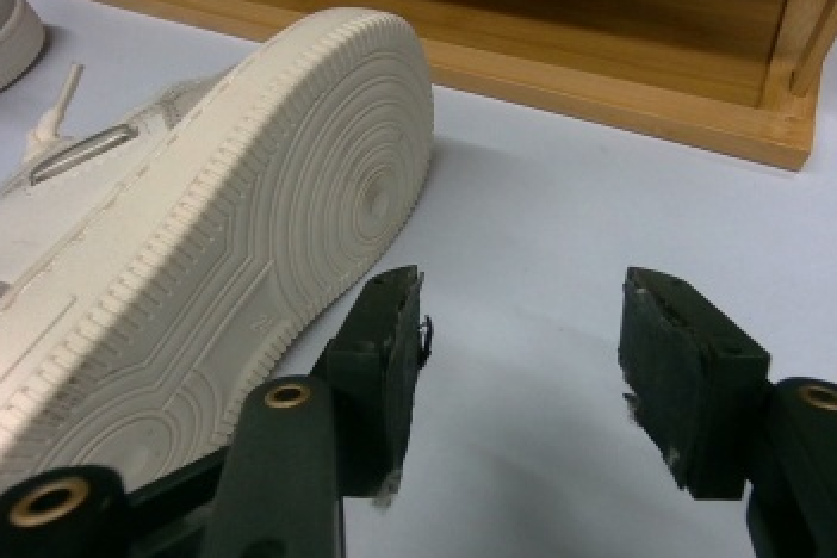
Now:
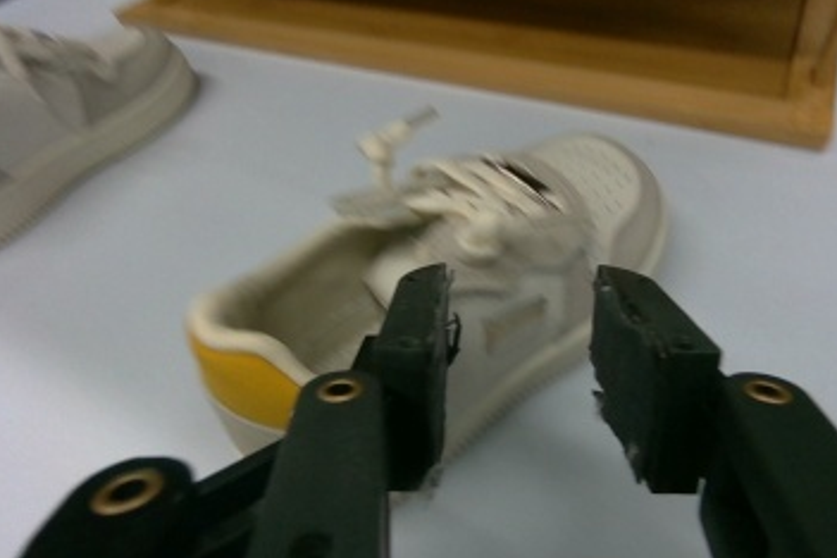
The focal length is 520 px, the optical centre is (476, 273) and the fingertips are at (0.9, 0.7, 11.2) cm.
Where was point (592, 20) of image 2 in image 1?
[551, 5]
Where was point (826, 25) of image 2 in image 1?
[809, 24]
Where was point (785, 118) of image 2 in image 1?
[759, 128]
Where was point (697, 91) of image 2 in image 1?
[661, 93]
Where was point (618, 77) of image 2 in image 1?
[573, 72]
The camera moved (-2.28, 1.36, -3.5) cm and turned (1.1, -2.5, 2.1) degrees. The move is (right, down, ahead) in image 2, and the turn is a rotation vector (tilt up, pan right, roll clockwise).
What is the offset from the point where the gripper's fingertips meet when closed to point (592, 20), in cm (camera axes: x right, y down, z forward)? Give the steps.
In image 1: (551, 5)
Lens distortion: small
Corrected for the turn = (551, 5) rotated by (-1.1, 2.5, -2.1) degrees = (564, 13)
Parallax in x = 564 − 592 = -28 px
Pixels from centre = 564 − 476 = 88 px
Depth = (focal length × move right − pixels from centre × move ahead) / parallax = (520 × (-2.28) − 88 × (-3.5)) / (-28) = (-1185.6 − (-308)) / (-28) = -877.6 / (-28) = 31.3 cm
Right of the camera ≈ 7.1 cm
Down from the camera ≈ -15.4 cm
Offset = (right, down, depth) − fingertips = (7.1, -15.4, 31.3) − (0.9, 0.7, 11.2) = (6.2, -16.1, 20.1) cm
Between the fingers? no
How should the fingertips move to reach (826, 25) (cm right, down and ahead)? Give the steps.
In image 1: (809, 24)
Lens distortion: small
Corrected for the turn = (809, 24) rotated by (-1.1, 2.5, -2.1) degrees = (829, 16)
Parallax in y = 16 − 25 = -9 px, too small to triangulate
Depth ≈ 26.8 cm
Right of the camera ≈ 18.3 cm
Down from the camera ≈ -13.0 cm
Offset = (right, down, depth) − fingertips = (18.3, -13.0, 26.8) − (0.9, 0.7, 11.2) = (17.4, -13.7, 15.6) cm
Between the fingers? no
